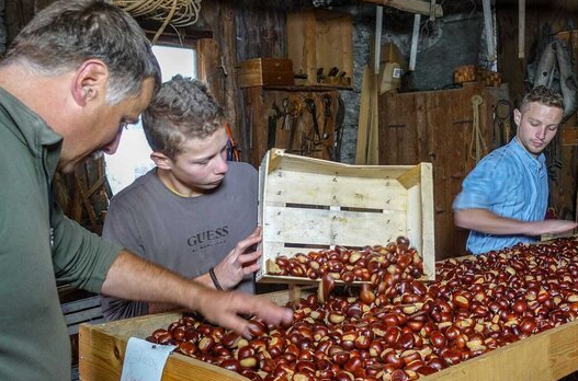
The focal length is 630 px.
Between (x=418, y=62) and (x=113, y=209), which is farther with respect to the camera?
(x=418, y=62)

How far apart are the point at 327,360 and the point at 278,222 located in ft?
2.66

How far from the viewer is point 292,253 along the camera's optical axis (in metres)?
2.47

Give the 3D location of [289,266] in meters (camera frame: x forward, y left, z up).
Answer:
(2.37, 0.00, -0.29)

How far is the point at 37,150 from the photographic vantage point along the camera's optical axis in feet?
4.71

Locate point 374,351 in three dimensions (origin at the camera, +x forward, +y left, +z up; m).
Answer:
(1.79, -0.24, -0.46)

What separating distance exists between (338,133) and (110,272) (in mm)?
5320

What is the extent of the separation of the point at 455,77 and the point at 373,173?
462 centimetres

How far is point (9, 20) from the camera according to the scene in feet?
15.4

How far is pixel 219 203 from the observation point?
2.76 m

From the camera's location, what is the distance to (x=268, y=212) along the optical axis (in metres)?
2.42

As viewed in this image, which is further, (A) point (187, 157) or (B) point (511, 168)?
(B) point (511, 168)

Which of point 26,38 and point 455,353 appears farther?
point 455,353

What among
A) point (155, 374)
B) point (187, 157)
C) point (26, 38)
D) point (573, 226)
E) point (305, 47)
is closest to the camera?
point (26, 38)

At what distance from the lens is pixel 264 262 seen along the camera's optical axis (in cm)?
237

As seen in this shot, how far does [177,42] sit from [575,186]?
4.64 metres

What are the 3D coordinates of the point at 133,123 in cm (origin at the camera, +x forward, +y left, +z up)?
(168, 41, 18)

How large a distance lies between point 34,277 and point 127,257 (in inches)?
29.6

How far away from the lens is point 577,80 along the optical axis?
22.8 ft

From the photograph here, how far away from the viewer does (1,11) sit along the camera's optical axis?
15.4 feet

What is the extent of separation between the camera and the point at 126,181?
18.1ft

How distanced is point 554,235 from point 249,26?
362cm

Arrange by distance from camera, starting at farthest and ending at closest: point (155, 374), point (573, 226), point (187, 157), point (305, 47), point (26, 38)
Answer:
point (305, 47) > point (573, 226) > point (187, 157) > point (155, 374) > point (26, 38)
